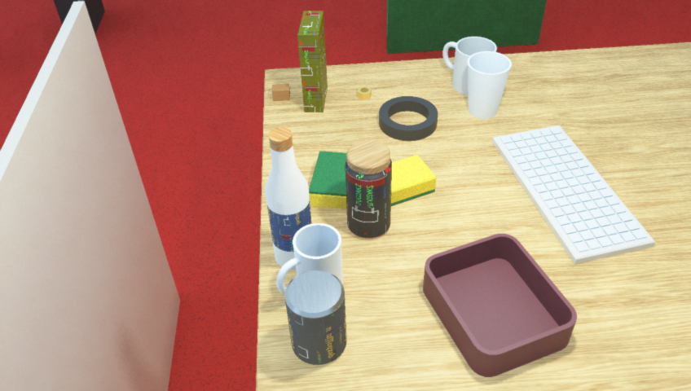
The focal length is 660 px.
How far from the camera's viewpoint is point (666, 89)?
50.87 inches

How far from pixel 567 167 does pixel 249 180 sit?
1360 millimetres

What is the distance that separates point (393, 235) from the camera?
3.358ft

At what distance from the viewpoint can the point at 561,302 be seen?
0.866m

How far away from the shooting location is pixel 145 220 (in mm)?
1589

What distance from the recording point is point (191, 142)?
243.7 cm

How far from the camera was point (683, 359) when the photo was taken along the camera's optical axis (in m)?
0.849

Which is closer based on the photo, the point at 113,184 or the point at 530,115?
the point at 530,115

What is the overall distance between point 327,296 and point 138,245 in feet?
2.785

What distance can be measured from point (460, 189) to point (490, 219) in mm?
81

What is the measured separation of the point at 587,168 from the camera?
1101 mm

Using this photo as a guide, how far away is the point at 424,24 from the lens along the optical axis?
9.073 feet

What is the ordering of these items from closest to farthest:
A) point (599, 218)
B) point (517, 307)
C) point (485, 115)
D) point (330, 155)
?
point (517, 307) → point (599, 218) → point (330, 155) → point (485, 115)

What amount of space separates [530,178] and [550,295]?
25.9 cm

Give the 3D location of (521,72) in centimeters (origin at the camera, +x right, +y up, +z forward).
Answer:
(36.1, 25.4, 135.1)

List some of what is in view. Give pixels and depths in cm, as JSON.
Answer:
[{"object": "can", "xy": [316, 317], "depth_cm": 78.4}, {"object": "cup", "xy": [486, 84], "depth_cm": 117.6}, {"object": "box", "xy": [313, 61], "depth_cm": 119.0}, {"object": "mug", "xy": [314, 245], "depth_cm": 94.0}]

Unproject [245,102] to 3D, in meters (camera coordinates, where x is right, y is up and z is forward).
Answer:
(-0.397, 0.371, 2.616)

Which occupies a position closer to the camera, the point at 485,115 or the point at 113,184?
the point at 485,115
